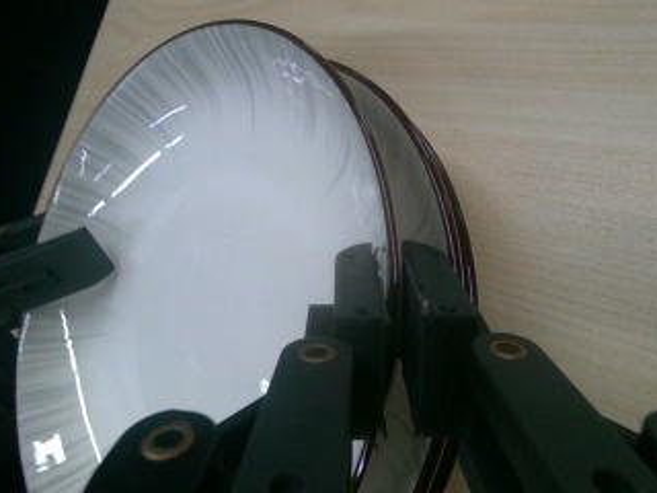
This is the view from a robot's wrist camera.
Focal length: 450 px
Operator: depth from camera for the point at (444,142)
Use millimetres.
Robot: About 151 millimetres
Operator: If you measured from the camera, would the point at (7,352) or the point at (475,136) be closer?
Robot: The point at (475,136)
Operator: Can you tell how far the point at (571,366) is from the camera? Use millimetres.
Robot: About 114 millimetres
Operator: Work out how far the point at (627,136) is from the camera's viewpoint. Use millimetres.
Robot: About 116 millimetres
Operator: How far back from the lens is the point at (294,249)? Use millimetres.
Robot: About 168 millimetres
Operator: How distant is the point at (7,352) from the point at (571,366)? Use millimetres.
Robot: About 238 millimetres
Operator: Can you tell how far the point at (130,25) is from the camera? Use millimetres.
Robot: About 334 millimetres
